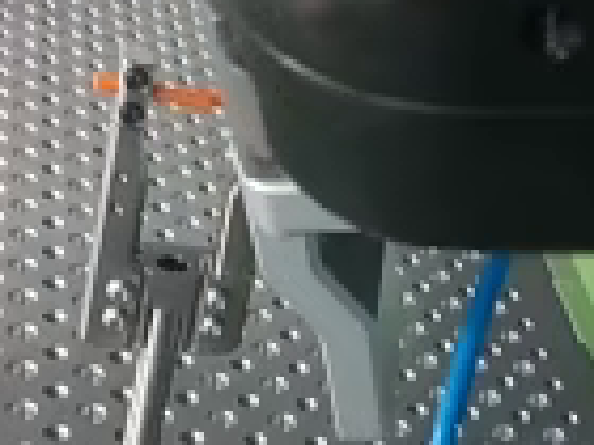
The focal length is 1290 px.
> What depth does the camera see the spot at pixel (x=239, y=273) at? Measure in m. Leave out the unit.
0.274
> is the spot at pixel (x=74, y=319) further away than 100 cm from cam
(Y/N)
N
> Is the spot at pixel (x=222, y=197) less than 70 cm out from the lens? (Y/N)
Y
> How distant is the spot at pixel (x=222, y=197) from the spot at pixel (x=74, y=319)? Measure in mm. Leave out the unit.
114
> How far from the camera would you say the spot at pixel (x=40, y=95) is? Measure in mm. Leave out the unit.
596
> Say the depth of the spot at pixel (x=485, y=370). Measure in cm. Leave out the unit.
48.1
